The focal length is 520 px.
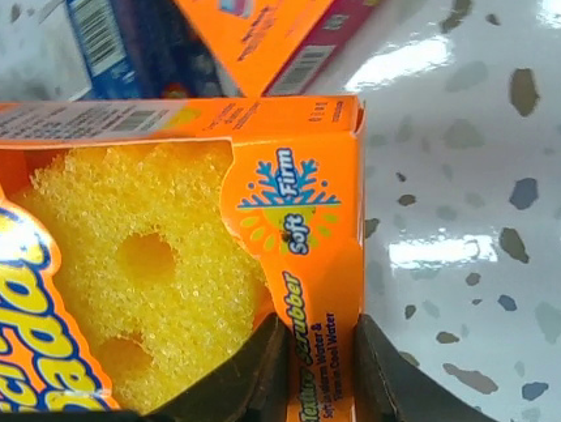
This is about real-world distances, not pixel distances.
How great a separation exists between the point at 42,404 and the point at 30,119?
8.3 centimetres

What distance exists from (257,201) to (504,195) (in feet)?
0.54

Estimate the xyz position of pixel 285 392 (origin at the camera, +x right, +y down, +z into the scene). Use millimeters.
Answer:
(1, 30, 83)

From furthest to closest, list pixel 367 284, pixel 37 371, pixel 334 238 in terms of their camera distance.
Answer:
pixel 367 284 → pixel 37 371 → pixel 334 238

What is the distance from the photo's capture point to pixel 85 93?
1.009 ft

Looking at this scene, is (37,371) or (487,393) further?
(487,393)

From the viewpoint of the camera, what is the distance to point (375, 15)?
0.847 feet

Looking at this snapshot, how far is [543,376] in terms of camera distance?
0.24 metres

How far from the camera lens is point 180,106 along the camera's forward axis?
13.7 cm

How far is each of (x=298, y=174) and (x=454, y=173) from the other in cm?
16.0

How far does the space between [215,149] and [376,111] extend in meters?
0.17

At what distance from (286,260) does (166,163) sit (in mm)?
35

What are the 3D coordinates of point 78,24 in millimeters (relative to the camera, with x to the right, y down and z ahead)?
(-108, -100, 297)

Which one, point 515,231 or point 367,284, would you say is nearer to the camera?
point 515,231

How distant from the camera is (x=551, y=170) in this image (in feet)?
0.73

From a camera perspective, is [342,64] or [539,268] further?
[342,64]

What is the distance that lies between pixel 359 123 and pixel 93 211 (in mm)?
65

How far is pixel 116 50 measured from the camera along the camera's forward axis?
0.28 m

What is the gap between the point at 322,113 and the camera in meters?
0.12

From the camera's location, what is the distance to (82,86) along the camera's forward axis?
308 mm

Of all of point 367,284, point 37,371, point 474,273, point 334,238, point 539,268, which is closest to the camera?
point 334,238

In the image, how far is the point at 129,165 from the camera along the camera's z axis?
0.395 feet

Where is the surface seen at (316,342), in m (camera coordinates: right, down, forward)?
(0.009, 0.034, 0.131)
